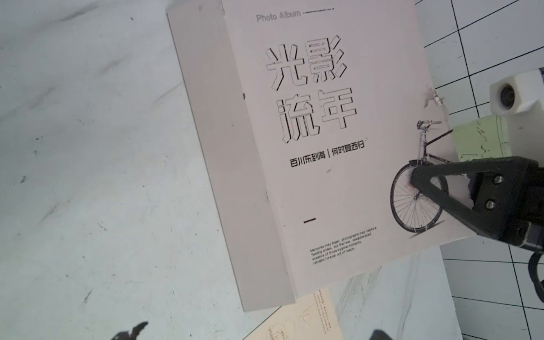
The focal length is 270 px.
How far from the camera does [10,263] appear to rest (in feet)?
0.415

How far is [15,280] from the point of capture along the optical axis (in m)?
0.127

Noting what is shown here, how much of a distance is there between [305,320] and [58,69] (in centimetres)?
28.3

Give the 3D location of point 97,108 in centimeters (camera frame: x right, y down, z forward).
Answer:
(-11.5, -3.8, 17.2)

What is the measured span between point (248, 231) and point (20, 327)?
15.1 cm

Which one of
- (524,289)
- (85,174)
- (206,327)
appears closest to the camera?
(85,174)

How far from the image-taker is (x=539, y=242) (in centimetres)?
22.9

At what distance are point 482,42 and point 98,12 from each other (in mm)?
624

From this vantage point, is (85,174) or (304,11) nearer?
(85,174)

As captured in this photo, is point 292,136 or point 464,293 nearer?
point 292,136

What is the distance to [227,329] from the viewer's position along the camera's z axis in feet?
0.690

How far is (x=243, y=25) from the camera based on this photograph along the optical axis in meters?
0.224

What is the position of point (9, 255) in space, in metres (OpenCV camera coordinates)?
(-0.137, 0.042, 0.127)

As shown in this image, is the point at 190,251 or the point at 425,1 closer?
the point at 190,251

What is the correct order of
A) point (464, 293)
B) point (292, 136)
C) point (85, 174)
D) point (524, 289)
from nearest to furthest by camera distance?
point (85, 174) → point (292, 136) → point (524, 289) → point (464, 293)

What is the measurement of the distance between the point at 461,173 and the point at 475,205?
0.107 feet

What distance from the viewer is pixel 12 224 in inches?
5.13

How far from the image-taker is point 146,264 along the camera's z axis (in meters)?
0.175

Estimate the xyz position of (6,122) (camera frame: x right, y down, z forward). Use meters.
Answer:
(-0.146, -0.024, 0.136)

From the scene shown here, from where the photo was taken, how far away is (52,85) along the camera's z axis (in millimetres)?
156

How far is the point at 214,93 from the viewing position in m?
0.222

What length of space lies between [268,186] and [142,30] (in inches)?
5.83

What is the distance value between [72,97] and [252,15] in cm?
14.6
